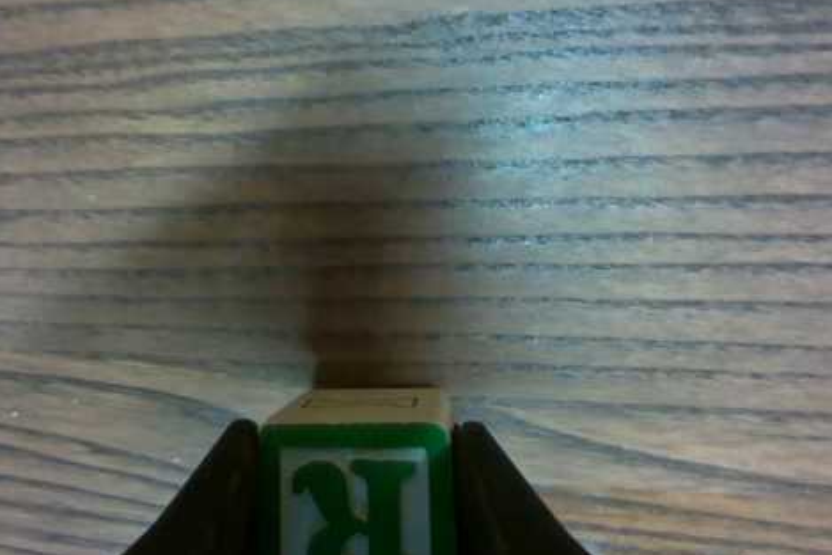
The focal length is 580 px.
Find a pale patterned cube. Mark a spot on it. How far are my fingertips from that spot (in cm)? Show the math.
Where the fingertips would meet: pixel (376, 453), depth ≈ 9.5 cm
Pale patterned cube: pixel (357, 500), depth ≈ 8.4 cm
Ahead = object depth − fingertip depth = 8.4 − 9.5 = -1.1 cm
Right of the fingertips ≈ -0.3 cm
Down from the fingertips ≈ 0.3 cm
Total distance = √(ahead² + right² + down²) = √((-1.1)² + (-0.3)² + 0.3²) = 1.2 cm
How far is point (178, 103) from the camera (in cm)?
12.0
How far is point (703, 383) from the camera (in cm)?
11.9
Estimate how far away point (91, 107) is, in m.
0.12
